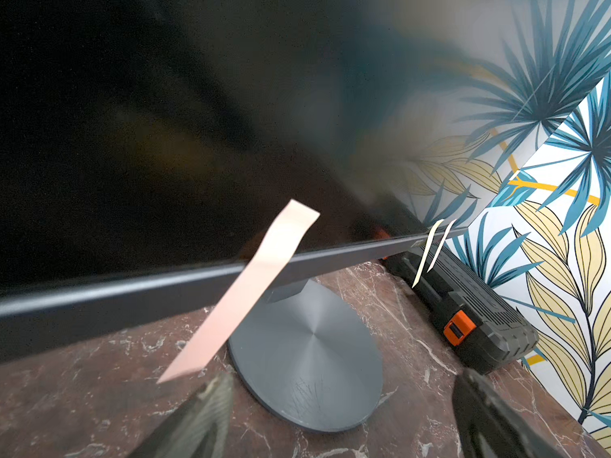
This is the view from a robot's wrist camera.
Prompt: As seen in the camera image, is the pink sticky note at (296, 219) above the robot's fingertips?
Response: yes

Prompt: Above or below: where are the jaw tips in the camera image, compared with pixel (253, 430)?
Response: above

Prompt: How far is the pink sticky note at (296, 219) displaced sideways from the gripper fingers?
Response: left 0.6 inches

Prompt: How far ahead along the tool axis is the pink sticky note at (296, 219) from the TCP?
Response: 0.9 inches

